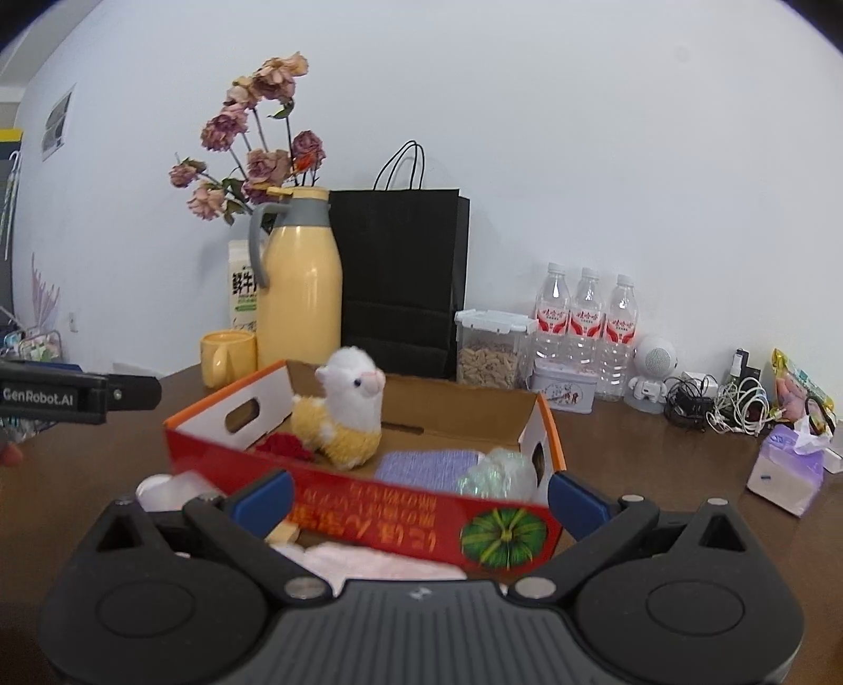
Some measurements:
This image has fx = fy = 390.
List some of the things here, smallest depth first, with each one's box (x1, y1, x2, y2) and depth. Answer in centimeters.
1. pink cloth: [275, 543, 466, 595], 23.7 cm
2. red cardboard box: [165, 362, 564, 574], 34.6 cm
3. alpaca plush toy: [291, 347, 385, 470], 36.1 cm
4. purple folded cloth: [374, 450, 479, 493], 36.6 cm
5. yellow mug: [200, 329, 257, 389], 52.7 cm
6. yellow thermos jug: [249, 186, 342, 368], 53.5 cm
7. white cable: [707, 377, 781, 436], 55.0 cm
8. white small fan: [625, 336, 678, 414], 59.0 cm
9. clear plastic food container: [455, 309, 538, 389], 59.9 cm
10. clear plastic bottle: [596, 275, 639, 401], 62.0 cm
11. black paper bag: [330, 190, 469, 378], 62.4 cm
12. clear plastic bottle: [566, 268, 604, 371], 62.7 cm
13. clear plastic bottle: [534, 262, 570, 360], 64.1 cm

